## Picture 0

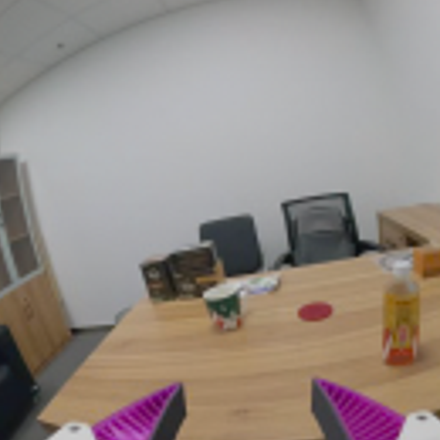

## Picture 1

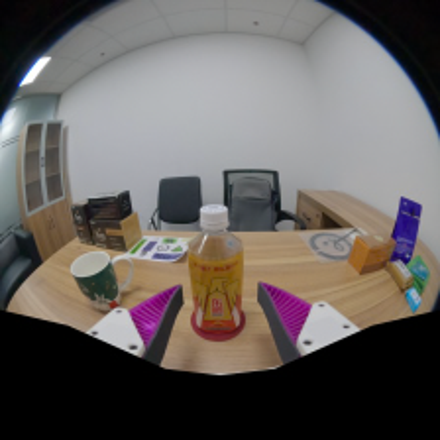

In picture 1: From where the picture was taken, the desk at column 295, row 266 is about 0.38 m away.
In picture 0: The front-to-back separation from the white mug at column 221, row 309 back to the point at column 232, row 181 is 1.46 m.
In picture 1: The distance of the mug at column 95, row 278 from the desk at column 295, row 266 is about 0.42 m.
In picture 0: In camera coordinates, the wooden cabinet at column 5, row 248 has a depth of 1.97 m.
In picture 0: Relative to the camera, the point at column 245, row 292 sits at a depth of 0.91 m.
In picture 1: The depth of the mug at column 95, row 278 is 0.20 m.
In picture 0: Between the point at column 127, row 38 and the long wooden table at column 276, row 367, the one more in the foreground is the long wooden table at column 276, row 367.
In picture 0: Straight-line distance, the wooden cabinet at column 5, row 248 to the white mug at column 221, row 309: 2.23 m.
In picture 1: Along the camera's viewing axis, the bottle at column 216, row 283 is 0.17 m out.
